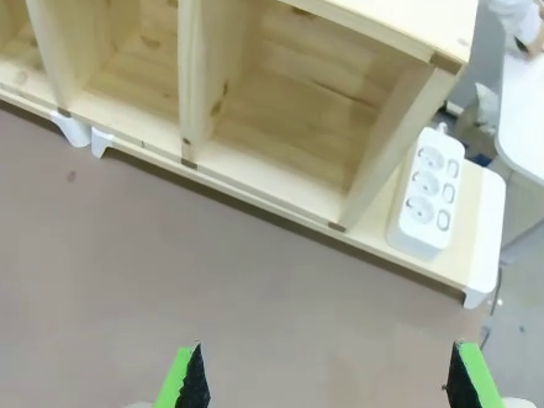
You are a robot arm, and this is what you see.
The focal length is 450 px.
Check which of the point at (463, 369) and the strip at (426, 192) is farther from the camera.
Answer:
That would be the strip at (426, 192).
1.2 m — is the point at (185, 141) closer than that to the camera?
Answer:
yes
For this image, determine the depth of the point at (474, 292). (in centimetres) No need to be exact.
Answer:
It's about 52 cm away.
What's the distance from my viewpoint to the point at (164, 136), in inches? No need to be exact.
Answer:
21 in from the camera.
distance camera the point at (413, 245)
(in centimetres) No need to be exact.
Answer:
About 50 cm from the camera.
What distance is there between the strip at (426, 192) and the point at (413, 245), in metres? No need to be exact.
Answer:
Around 0.07 m, point to point.
